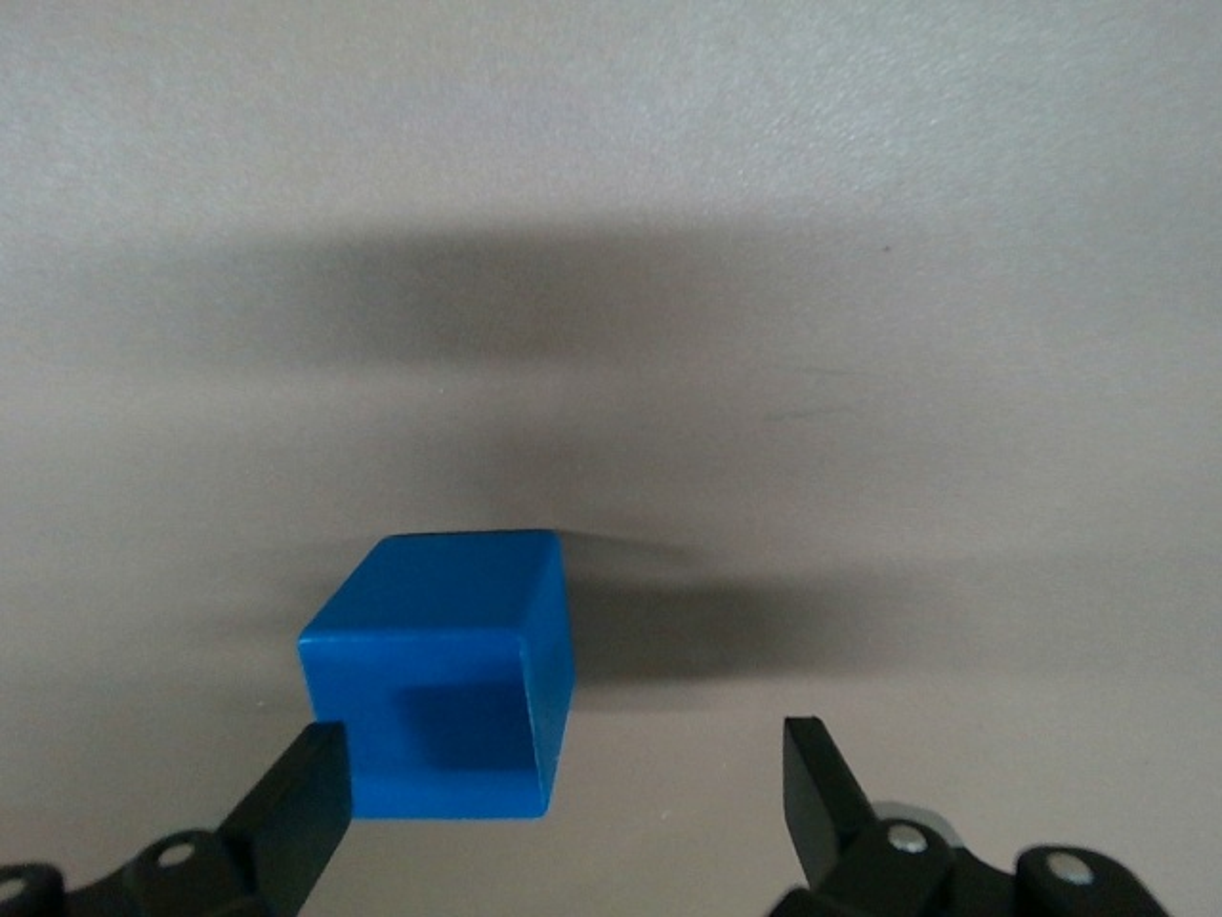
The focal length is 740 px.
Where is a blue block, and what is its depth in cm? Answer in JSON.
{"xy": [440, 654], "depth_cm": 15.4}
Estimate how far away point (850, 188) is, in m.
0.161
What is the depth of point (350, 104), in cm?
16.3
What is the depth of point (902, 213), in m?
0.162
